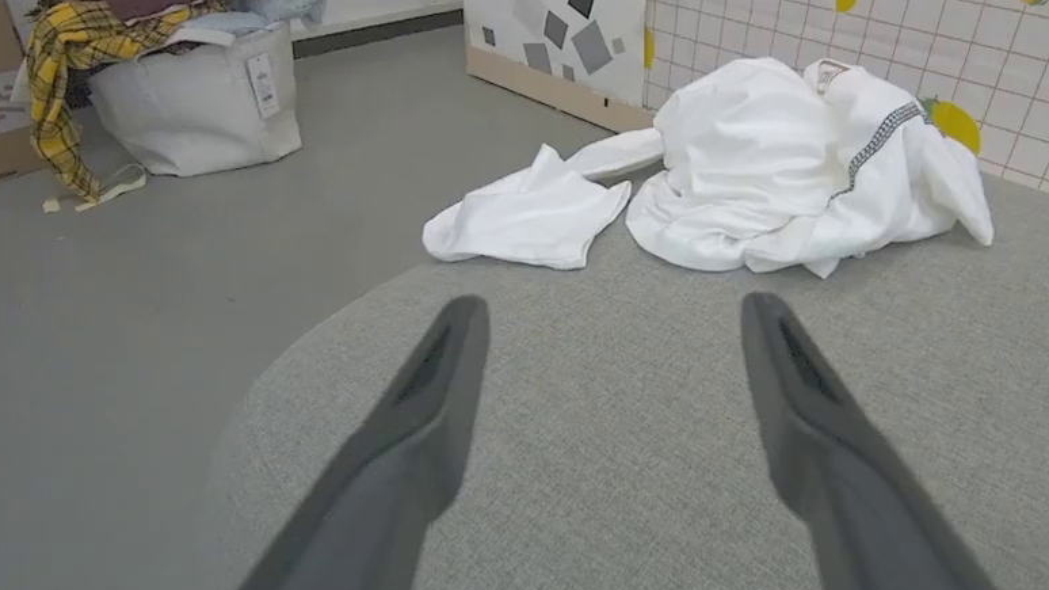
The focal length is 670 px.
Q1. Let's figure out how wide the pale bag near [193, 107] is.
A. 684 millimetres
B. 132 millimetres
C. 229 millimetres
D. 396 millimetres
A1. C. 229 millimetres

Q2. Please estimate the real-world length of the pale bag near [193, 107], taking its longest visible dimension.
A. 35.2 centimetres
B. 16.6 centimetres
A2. A. 35.2 centimetres

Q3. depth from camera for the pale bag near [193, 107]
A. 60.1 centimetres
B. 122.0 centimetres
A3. B. 122.0 centimetres

